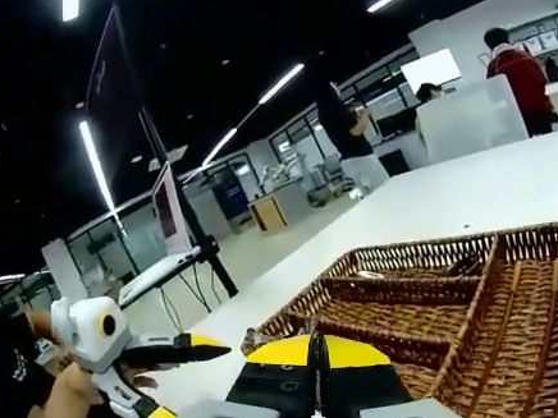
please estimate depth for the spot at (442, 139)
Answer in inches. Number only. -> 36.5
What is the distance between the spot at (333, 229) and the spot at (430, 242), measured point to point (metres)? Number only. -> 0.489
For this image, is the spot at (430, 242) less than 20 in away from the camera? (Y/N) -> Y.
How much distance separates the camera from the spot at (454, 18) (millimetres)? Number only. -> 2899
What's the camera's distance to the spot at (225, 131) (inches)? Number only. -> 209.7
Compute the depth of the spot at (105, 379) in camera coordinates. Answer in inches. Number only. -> 7.7
